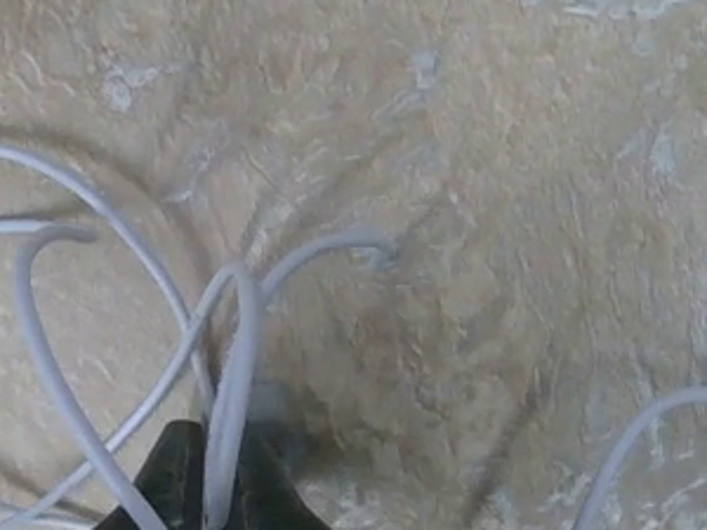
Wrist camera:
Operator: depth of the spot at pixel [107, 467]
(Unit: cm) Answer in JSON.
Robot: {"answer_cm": 14.9}
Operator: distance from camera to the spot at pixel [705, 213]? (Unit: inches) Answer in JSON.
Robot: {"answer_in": 5.2}
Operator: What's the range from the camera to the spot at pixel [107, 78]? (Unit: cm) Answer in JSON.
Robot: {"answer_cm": 14.1}
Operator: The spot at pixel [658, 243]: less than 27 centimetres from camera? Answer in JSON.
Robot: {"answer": true}
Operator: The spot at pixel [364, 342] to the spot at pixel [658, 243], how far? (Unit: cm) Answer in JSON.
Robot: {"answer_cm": 4.0}
